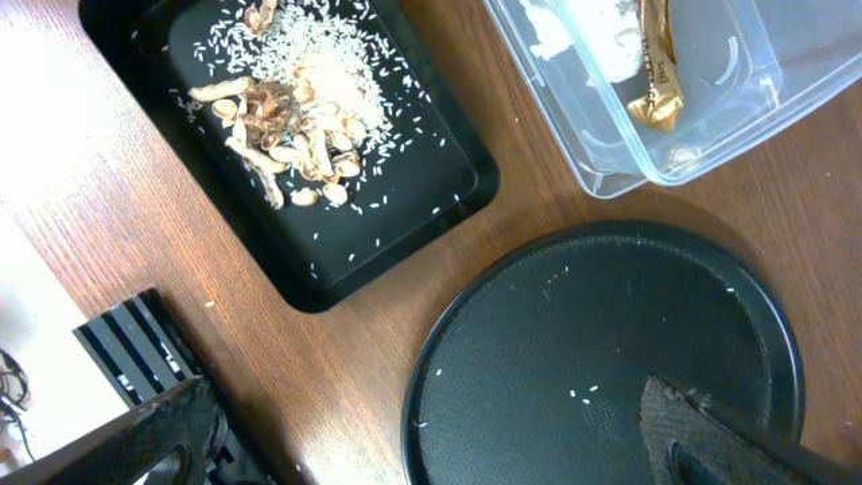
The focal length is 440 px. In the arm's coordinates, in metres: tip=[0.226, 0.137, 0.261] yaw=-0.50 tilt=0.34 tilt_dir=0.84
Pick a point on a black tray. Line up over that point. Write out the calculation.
Black tray: at (438, 182)
Where the gripper would land: (404, 246)
Gap right in the image: about 0.029 m
Gap up in the image: about 0.052 m
Image right, in the arm's axes = (cos(yaw), sin(yaw)) = (cos(-0.50), sin(-0.50)) = (0.878, -0.479)
Image up, in the arm's axes = (-sin(yaw), cos(yaw)) = (0.479, 0.878)
Move = gap right * image right + gap up * image up = 0.029 * (0.878, -0.479) + 0.052 * (0.479, 0.878) = (0.050, 0.032) m
New position = tip + move = (0.226, 0.137) + (0.050, 0.032) = (0.276, 0.169) m
Length of the move = sqrt(0.050^2 + 0.032^2) = 0.059 m
Already lined up (within 0.02 m)? 0.059 >= 0.02, so no
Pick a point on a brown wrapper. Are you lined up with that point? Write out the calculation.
Brown wrapper: at (656, 108)
Where the gripper would land: (404, 246)
Gap right in the image: about 0.197 m
Gap up in the image: about 0.111 m
Image right, in the arm's axes = (cos(yaw), sin(yaw)) = (cos(-0.50), sin(-0.50)) = (0.878, -0.479)
Image up, in the arm's axes = (-sin(yaw), cos(yaw)) = (0.479, 0.878)
Move = gap right * image right + gap up * image up = 0.197 * (0.878, -0.479) + 0.111 * (0.479, 0.878) = (0.226, 0.003) m
New position = tip + move = (0.226, 0.137) + (0.226, 0.003) = (0.452, 0.140) m
Length of the move = sqrt(0.226^2 + 0.003^2) = 0.226 m
Lined up (within 0.02 m)? 0.226 >= 0.02, so no
